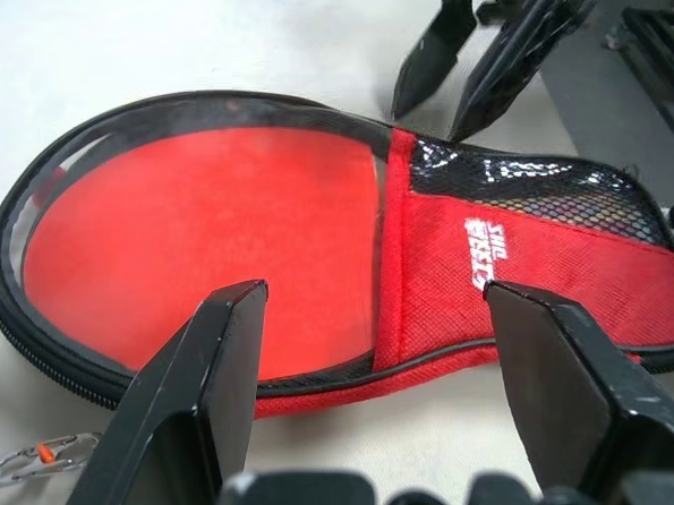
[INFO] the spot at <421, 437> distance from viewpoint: 16.0 cm
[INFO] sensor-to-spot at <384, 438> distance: 16.0 cm
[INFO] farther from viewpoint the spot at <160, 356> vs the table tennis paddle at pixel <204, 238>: the table tennis paddle at pixel <204, 238>
